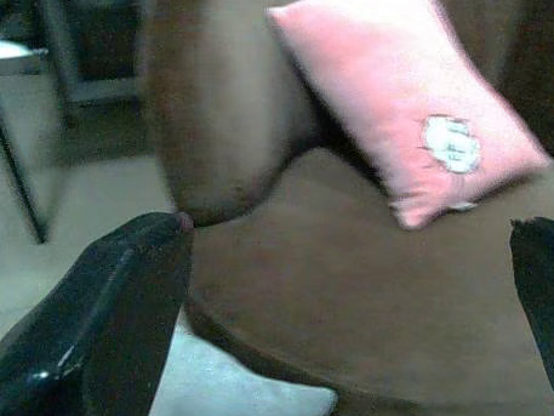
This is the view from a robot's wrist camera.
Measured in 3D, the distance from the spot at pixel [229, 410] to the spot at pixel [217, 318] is 4 inches.
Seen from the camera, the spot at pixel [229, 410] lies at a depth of 21 inches.
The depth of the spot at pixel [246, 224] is 27 inches.
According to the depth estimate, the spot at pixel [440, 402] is 21 inches from the camera.
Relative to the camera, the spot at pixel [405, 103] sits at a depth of 25 inches.
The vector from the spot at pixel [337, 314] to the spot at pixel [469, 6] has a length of 23 inches.
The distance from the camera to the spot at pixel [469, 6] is 32 inches.
